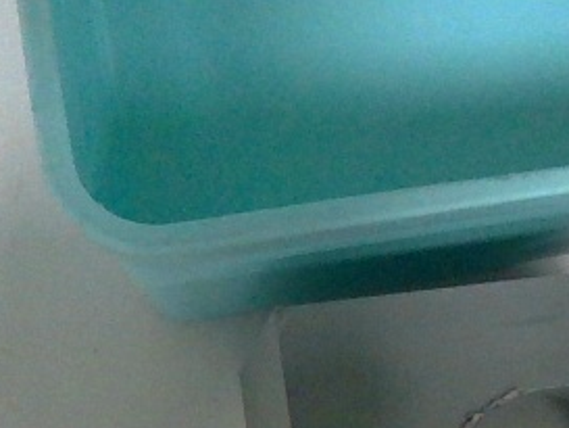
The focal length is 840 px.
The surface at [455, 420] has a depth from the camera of 13.1 centimeters.
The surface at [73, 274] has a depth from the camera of 21.1 centimeters.
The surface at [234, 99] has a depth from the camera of 22.9 centimeters.
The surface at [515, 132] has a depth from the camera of 23.7 centimeters.
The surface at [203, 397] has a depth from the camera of 20.4 centimeters.
